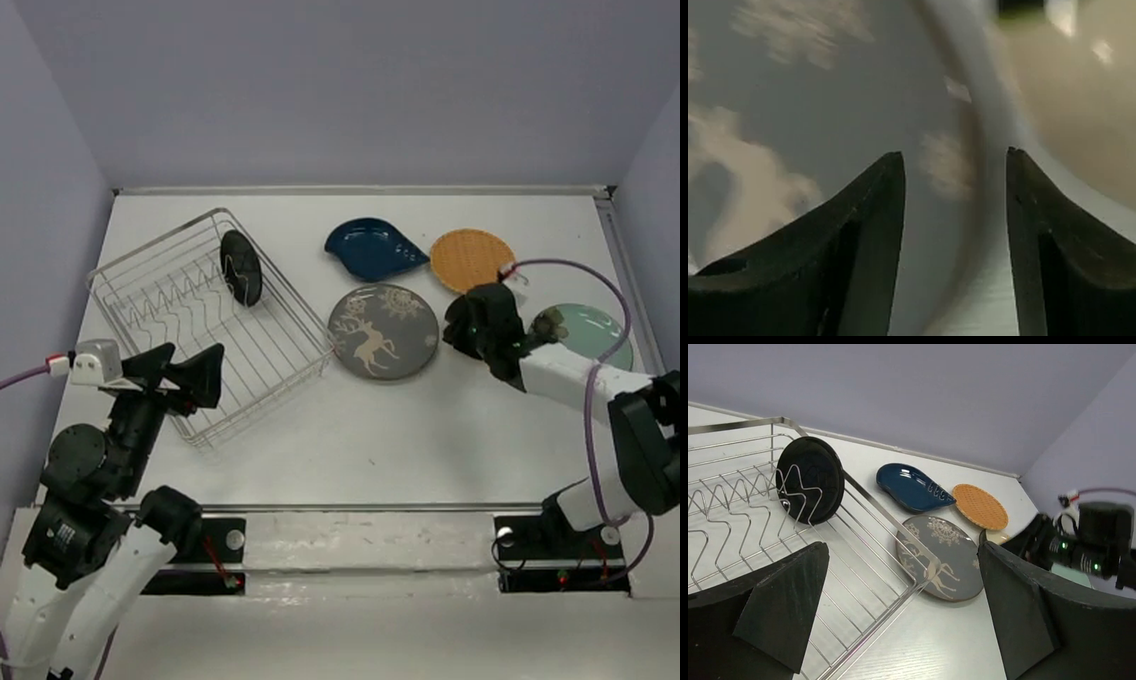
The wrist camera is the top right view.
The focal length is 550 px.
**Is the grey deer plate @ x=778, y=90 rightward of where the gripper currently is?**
No.

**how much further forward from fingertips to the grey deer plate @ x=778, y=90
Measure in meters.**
0.075 meters.

